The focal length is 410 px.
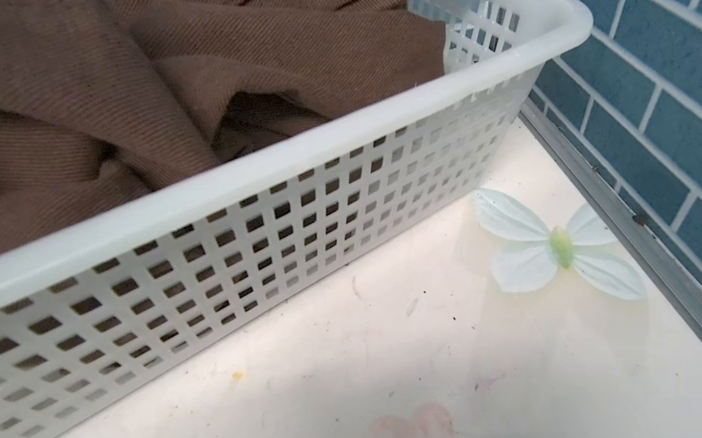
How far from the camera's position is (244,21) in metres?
0.19

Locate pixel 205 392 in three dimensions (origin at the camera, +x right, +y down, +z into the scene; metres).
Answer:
(-0.064, 0.075, 0.197)

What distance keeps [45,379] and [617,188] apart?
379 mm

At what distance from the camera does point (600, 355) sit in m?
0.18

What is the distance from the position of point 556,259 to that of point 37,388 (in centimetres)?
24.1

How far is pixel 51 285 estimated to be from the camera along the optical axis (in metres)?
0.12

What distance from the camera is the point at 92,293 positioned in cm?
13.9

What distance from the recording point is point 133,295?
0.15 meters

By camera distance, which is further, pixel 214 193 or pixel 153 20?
pixel 153 20

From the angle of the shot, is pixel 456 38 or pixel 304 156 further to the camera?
pixel 456 38

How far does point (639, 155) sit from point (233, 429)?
0.33 m

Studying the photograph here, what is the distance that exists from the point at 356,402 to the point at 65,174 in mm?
135

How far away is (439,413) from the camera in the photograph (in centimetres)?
17.6

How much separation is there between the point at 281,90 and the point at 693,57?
0.26m

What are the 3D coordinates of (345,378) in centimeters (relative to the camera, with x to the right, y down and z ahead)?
(-0.1, 7.1, 19.3)

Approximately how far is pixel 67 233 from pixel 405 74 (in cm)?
15.3

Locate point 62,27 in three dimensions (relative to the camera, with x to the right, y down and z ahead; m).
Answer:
(-0.086, -0.054, 0.148)

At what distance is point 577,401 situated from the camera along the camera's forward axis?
171 mm

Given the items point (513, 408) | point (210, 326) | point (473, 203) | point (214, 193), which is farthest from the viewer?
point (473, 203)

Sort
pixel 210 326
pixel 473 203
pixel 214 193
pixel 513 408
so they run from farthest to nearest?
pixel 473 203 → pixel 210 326 → pixel 513 408 → pixel 214 193

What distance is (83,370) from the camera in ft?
0.54

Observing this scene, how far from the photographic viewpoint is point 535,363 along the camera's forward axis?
18.6cm
